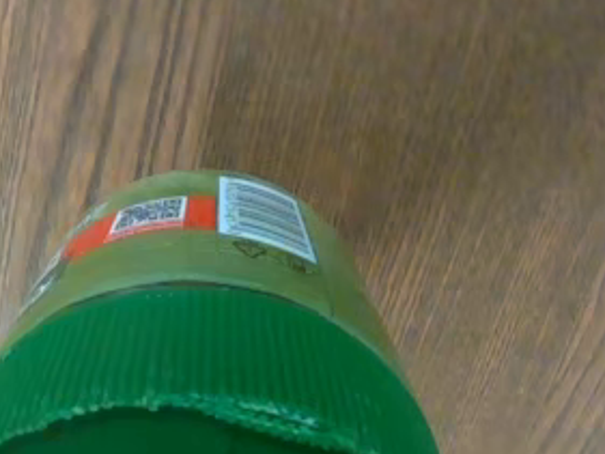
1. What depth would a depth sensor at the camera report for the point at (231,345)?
7 cm
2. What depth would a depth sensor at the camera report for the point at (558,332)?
23 cm
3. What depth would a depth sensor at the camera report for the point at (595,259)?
23 cm
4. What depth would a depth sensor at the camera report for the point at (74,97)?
18 cm
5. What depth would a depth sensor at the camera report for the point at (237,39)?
19 cm
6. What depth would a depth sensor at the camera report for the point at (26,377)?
7 cm
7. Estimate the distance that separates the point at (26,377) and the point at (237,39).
13 cm
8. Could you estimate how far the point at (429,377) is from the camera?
23 cm
